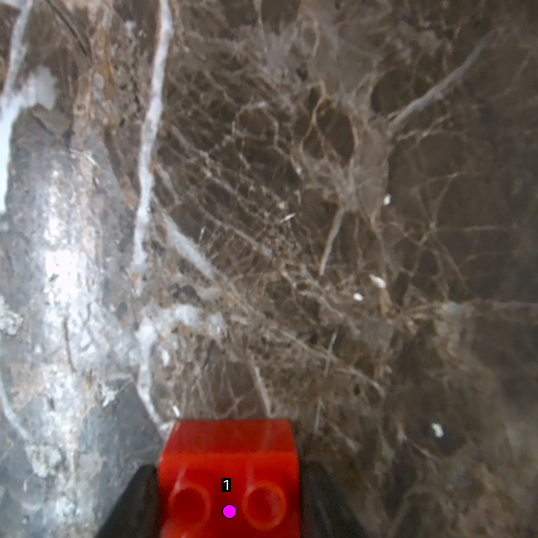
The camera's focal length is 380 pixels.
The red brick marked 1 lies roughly 1.3cm from the fingertips.
